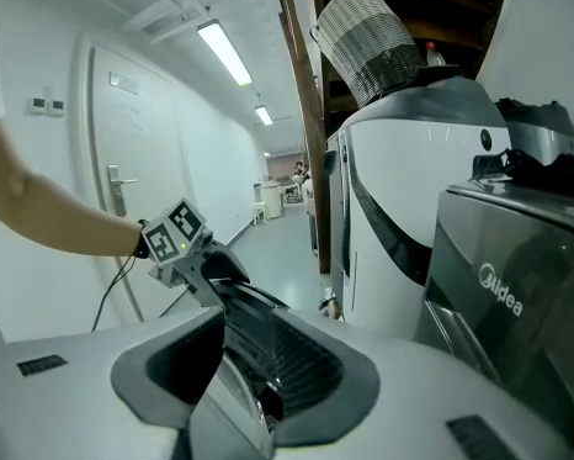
depth of pixel x=283, y=111
Use a full sentence.
Answer:
The depth of pixel x=283, y=111 is 11.9 feet.
Which of the two, pixel x=368, y=248 or pixel x=148, y=111, is further from the camera? Use a full sentence.
Answer:
Of the two, pixel x=368, y=248 and pixel x=148, y=111, the farther is pixel x=148, y=111.
Of the two, pixel x=260, y=51 and pixel x=308, y=307, which is closest to the camera? Use a full sentence.
Answer:
Pixel x=260, y=51 and pixel x=308, y=307 differ in depth, and the closer of them is pixel x=308, y=307.
What distance separates pixel x=335, y=247 from the camera? Use a full sentence.
Answer:
Along the camera's viewing axis, pixel x=335, y=247 is 2.9 feet out.
Tell me the distance between pixel x=148, y=111 and pixel x=368, y=248. Use a full sentence.
Answer:
From pixel x=148, y=111 to pixel x=368, y=248 it is 5.6 feet.
